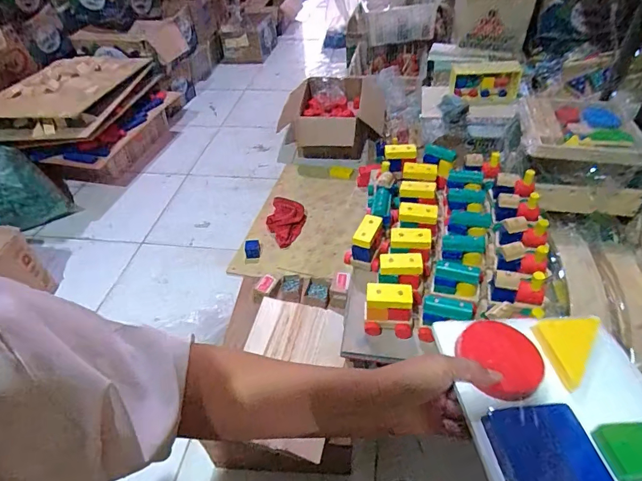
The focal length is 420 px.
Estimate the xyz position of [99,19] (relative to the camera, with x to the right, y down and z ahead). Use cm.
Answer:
(-106.3, -106.0, 201.0)

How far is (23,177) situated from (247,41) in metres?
1.644

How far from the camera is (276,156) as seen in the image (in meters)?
1.810

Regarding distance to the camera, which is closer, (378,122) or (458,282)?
(458,282)

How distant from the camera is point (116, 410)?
0.232m

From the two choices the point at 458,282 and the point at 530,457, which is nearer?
the point at 530,457

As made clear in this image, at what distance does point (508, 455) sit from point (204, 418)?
0.854 ft

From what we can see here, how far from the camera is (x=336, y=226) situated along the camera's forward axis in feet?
4.607

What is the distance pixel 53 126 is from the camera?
1.404 metres

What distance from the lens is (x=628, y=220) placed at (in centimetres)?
113.1

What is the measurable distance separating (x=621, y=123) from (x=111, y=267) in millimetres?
1606

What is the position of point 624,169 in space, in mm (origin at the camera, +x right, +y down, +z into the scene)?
(758, -176, 1046)

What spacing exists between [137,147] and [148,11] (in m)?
0.833

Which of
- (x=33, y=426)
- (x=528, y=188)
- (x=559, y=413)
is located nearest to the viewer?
(x=33, y=426)

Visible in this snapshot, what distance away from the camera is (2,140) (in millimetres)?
1422

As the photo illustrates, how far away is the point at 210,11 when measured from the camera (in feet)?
7.667

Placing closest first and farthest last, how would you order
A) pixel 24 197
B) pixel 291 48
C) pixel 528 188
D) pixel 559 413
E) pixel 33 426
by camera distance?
pixel 33 426 < pixel 559 413 < pixel 528 188 < pixel 24 197 < pixel 291 48

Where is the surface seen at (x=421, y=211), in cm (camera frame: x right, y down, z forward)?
(22.5, -6.5, 93.9)

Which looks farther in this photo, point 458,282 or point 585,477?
point 458,282

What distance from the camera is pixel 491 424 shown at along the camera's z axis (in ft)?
1.199

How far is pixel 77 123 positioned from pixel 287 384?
1.431 meters

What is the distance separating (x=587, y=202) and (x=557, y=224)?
10.1 centimetres

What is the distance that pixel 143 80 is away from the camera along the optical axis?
5.929ft
